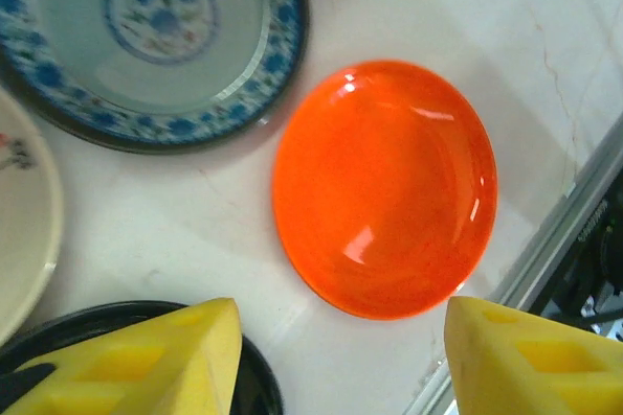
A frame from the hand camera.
To hold on to the beige plate near (31, 191) for as long as possible while panning, which way should the camera go, right or left?
Answer: left
If this photo were flipped horizontally, which side would the beige plate near (31, 191) be on, left or right?
Answer: right
Sliding the flowered plate near (154, 29) straight sideways out of the frame, which way is the shorter trip, right or left?
Answer: left
